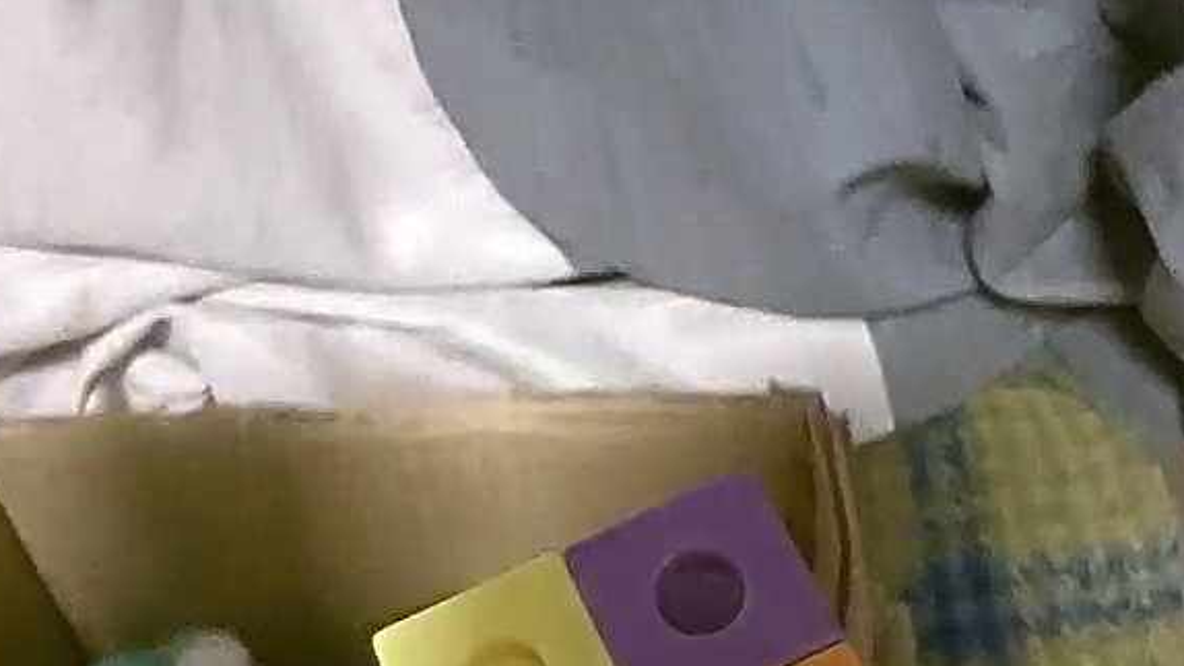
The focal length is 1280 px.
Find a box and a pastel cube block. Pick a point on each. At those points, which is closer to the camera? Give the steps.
Box: pixel (50, 545), depth ~ 32.7 cm
Pastel cube block: pixel (704, 601), depth ~ 11.5 cm
Compare the depths: 11.5 < 32.7
Closer: pastel cube block
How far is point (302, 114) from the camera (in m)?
0.43
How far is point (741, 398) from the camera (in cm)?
29.5
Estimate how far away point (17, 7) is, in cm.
33.2
